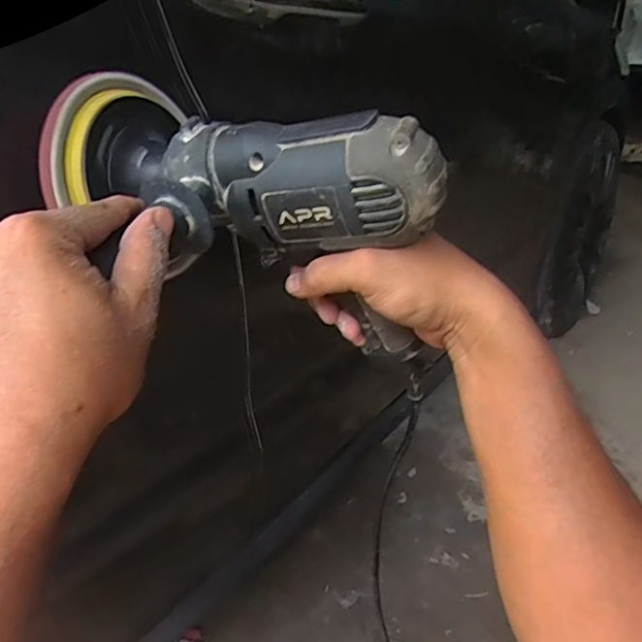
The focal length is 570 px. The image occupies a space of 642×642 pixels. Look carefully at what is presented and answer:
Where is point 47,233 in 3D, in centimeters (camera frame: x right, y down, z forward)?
(-11.1, -3.6, 22.9)

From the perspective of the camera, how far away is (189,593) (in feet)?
3.506

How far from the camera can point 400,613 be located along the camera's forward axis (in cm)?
101.6

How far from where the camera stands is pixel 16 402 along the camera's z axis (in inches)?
8.04

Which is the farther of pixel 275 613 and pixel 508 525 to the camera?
pixel 275 613

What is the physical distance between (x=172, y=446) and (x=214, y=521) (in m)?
0.173

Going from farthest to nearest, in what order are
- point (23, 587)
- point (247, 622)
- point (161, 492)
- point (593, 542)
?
1. point (161, 492)
2. point (247, 622)
3. point (593, 542)
4. point (23, 587)

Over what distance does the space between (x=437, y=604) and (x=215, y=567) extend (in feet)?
1.401

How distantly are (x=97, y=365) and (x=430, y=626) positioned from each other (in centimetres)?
97.4

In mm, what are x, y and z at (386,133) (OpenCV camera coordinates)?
(34, -98, 296)

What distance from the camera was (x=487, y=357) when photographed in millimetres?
339

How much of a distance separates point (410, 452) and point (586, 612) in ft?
3.529

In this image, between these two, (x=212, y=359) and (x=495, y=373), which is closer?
(x=495, y=373)

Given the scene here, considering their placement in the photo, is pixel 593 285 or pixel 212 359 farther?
pixel 593 285

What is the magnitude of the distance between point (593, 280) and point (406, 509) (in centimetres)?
120.6

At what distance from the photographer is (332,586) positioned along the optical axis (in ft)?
3.567

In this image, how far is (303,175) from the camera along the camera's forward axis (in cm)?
31.3

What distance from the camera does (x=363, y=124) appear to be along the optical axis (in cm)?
29.7

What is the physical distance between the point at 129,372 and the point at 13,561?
84 mm

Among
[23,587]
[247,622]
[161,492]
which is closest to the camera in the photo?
[23,587]

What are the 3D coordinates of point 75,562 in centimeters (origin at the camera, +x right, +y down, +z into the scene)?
(-44.3, 43.6, 101.9)

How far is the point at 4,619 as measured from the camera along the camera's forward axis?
177mm

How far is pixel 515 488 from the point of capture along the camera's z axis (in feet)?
1.078
